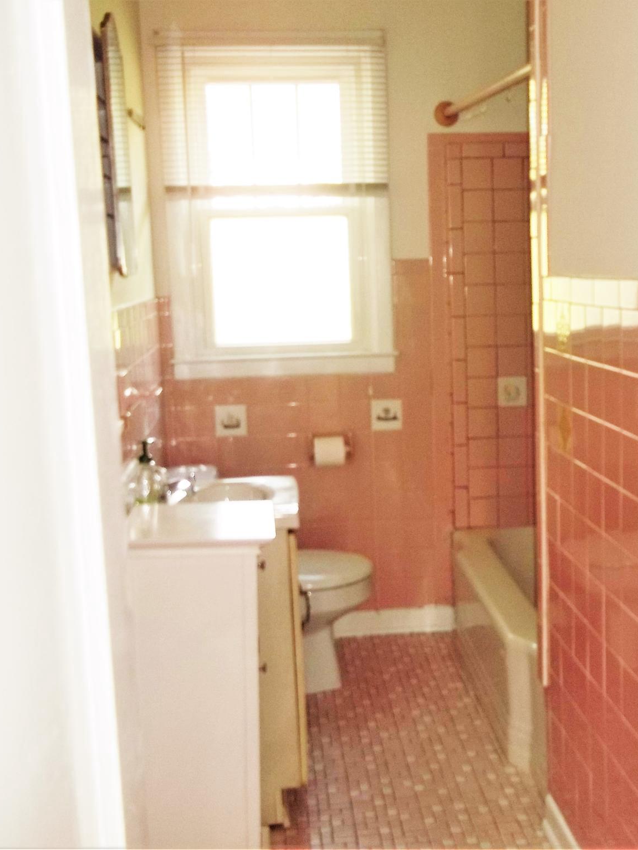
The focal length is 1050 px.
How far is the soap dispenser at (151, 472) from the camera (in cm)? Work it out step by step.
Edge pixels: (148, 438), (151, 503)
Real span: about 16.1 cm
Span in pixels = sqrt((151 - 148)^2 + (503 - 438)^2) = 65 px
Depth = focal length * real span / span in pixels = 1050 * 16.1 / 65 = 260.1 cm
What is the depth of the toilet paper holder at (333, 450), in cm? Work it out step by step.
Edge pixels: (312, 449), (349, 449)
Real span: about 13.0 cm
Span in pixels = 349 - 312 = 37 px
Depth = focal length * real span / span in pixels = 1050 * 13.0 / 37 = 368.9 cm
